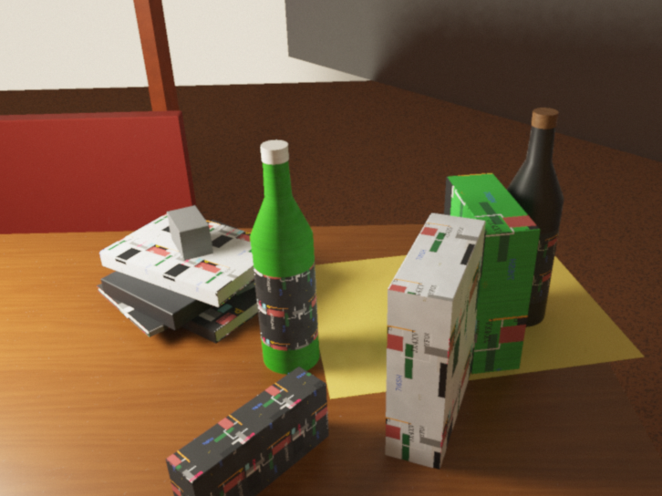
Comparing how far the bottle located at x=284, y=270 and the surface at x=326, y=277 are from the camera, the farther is the surface at x=326, y=277.
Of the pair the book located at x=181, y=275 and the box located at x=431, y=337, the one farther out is the book.
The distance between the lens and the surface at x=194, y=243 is 940 millimetres.
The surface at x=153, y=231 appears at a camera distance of 1030 millimetres.
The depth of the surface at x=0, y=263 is 1119 millimetres.
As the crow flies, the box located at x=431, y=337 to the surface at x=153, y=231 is 569 millimetres.
